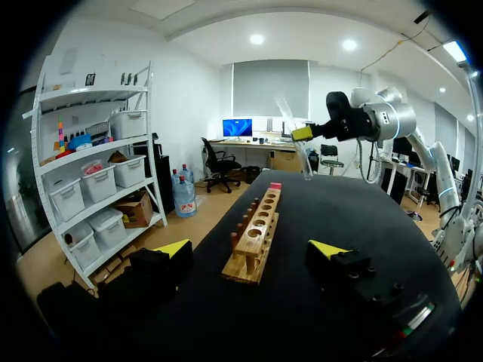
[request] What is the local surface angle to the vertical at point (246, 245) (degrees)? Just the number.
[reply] 88
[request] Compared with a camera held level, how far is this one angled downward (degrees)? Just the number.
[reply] 19
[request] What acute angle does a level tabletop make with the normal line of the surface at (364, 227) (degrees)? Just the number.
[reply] 90
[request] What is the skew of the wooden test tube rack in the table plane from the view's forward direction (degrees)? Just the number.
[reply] 25
